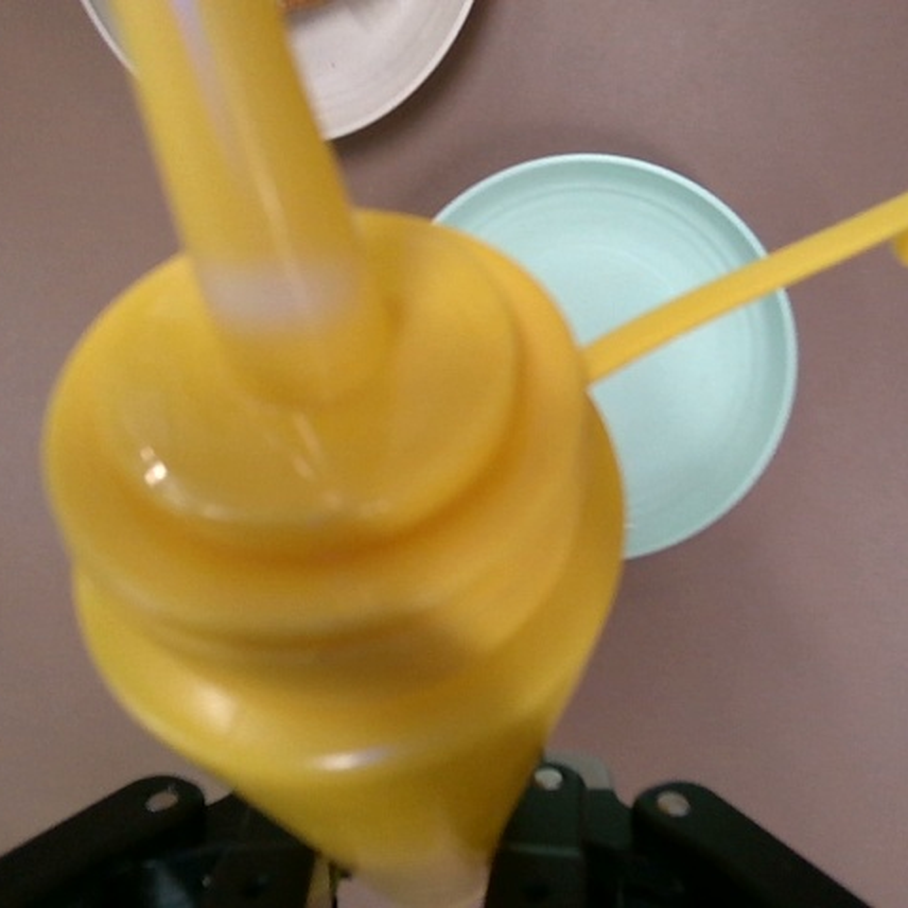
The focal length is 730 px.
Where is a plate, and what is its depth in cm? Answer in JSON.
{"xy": [615, 235], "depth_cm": 34.2}
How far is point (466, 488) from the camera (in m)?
0.071
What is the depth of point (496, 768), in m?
0.097
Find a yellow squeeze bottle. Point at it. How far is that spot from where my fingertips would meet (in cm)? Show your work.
Where the fingertips would meet: pixel (444, 723), depth ~ 16.4 cm
Yellow squeeze bottle: pixel (333, 477), depth ~ 6.7 cm
Ahead = object depth - fingertip depth = 6.7 - 16.4 = -9.7 cm
Right of the fingertips ~ -0.4 cm
Down from the fingertips ~ -5.8 cm
Distance = sqrt(ahead**2 + right**2 + down**2) = sqrt((-9.7)**2 + (-0.4)**2 + (-5.8)**2) = 11.3 cm
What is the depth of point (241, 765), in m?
0.075
